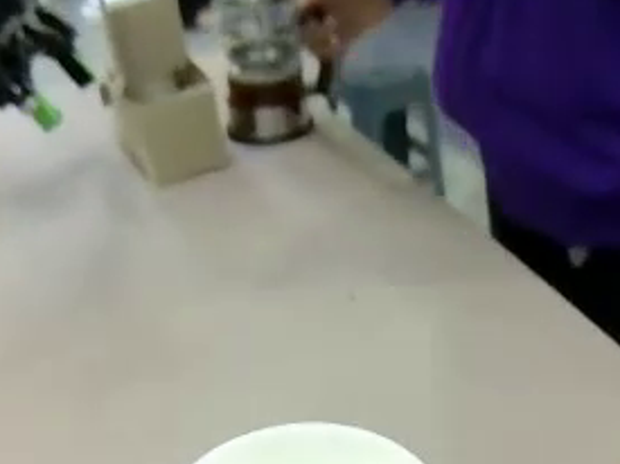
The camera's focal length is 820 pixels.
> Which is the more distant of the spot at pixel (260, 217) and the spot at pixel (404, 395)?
The spot at pixel (260, 217)
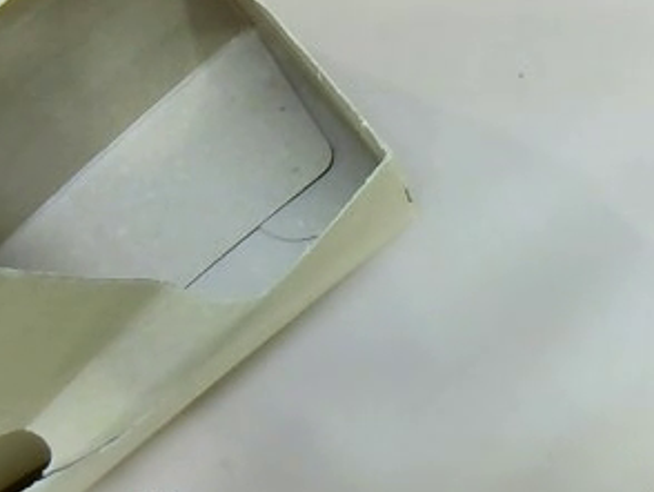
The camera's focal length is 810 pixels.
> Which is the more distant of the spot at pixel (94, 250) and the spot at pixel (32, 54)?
The spot at pixel (94, 250)
